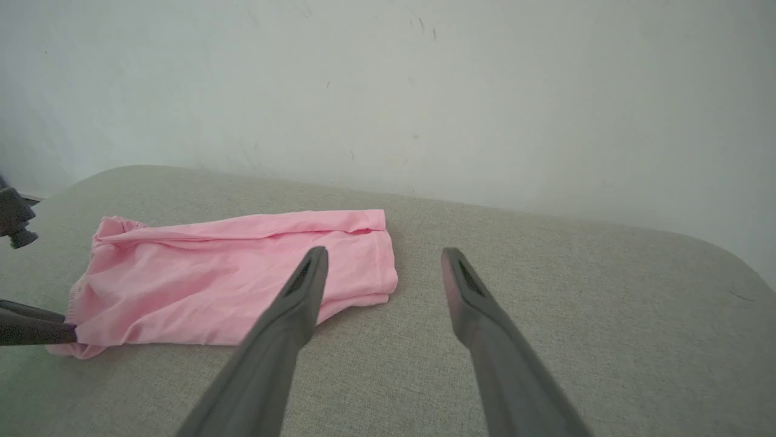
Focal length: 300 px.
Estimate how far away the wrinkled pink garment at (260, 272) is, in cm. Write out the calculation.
Physical span ≈ 29.7 cm
Edge pixels: (70, 290), (393, 260)
Span in the image = √((393 - 70)² + (290 - 260)²) = 324 px
Distance = focal length × physical span / span in the image = 300 × 29.7 / 324 = 27.5 cm
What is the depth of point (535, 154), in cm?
47.2
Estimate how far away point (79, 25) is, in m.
0.599
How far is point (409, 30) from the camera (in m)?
0.427
